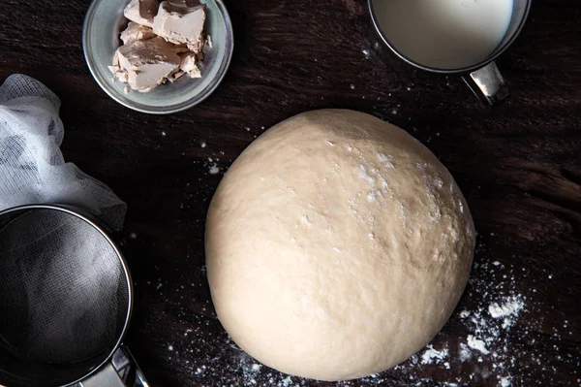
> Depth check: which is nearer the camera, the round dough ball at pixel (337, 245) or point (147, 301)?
the round dough ball at pixel (337, 245)
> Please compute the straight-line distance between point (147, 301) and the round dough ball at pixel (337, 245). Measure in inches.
~6.1 in
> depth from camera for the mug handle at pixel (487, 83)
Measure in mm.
~530 mm
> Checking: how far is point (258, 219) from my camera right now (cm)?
~49.8 cm
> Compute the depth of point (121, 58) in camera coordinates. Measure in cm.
~52.6 cm
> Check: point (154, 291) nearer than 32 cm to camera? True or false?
false
